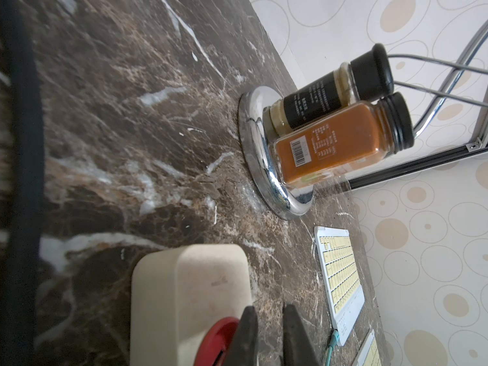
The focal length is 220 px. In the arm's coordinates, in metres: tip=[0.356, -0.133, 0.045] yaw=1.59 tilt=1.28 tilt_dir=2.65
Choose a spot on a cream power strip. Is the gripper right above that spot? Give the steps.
Cream power strip: pixel (192, 288)
Spot straight below the gripper: (197, 319)
Gap right in the image ≈ -0.031 m
Gap up in the image ≈ 0.009 m
Image right, in the arm's axes = (cos(yaw), sin(yaw)) = (cos(1.59), sin(1.59)) = (-0.019, 1.000)
Image up, in the arm's axes = (-sin(yaw), cos(yaw)) = (-1.000, -0.019)
Move = gap right * image right + gap up * image up = -0.031 * (-0.019, 1.000) + 0.009 * (-1.000, -0.019) = (-0.008, -0.031) m
New position = tip + move = (0.356, -0.133) + (-0.008, -0.031) = (0.348, -0.164) m
Distance to move = sqrt((-0.008)^2 + (-0.031)^2) = 0.032 m
Lined up (within 0.02 m)? 0.032 >= 0.02, so no
